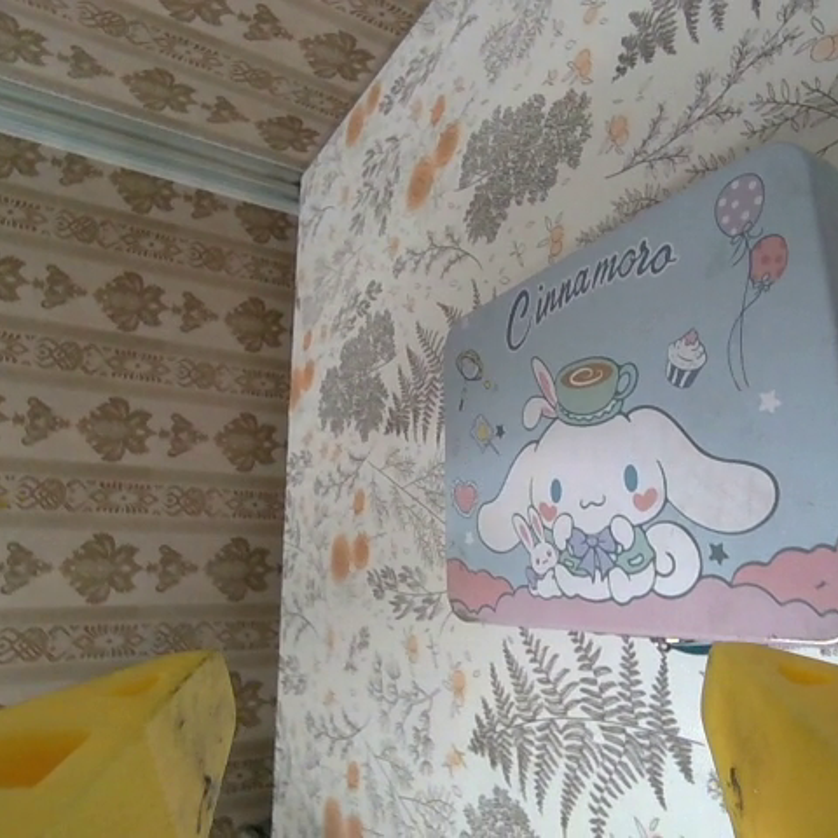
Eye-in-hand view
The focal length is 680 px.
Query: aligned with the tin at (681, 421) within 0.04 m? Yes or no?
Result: No.
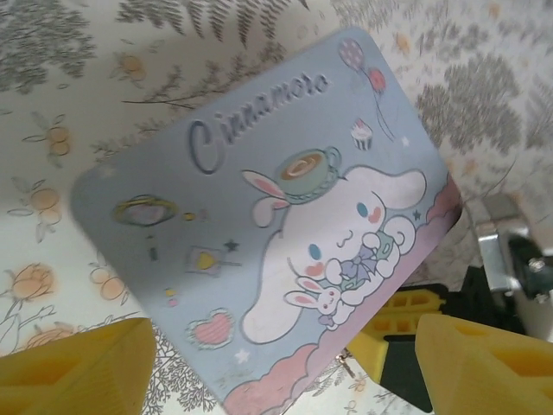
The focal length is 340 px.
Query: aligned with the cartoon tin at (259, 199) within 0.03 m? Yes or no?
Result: Yes.
